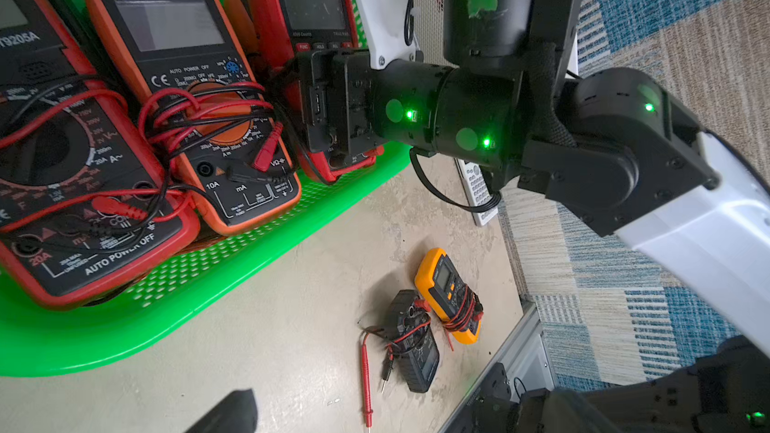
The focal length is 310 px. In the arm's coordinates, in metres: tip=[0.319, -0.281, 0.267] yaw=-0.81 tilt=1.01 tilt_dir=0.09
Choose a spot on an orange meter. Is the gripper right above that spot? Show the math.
Orange meter: pixel (181, 29)
Where the gripper would land: (201, 349)
Gap right in the image ≈ -0.061 m
Gap up in the image ≈ 0.203 m
Image right, in the arm's axes = (cos(yaw), sin(yaw)) = (cos(-0.81), sin(-0.81)) = (0.689, -0.724)
Image up, in the arm's axes = (-sin(yaw), cos(yaw)) = (0.724, 0.689)
Move = gap right · image right + gap up · image up = -0.061 · (0.689, -0.724) + 0.203 · (0.724, 0.689) = (0.105, 0.184) m
New position = tip + move = (0.319, -0.281) + (0.105, 0.184) = (0.424, -0.097) m
Distance to move = √(0.105² + 0.184²) = 0.212 m
Lined up (within 0.02 m)? 0.212 ≥ 0.02, so no
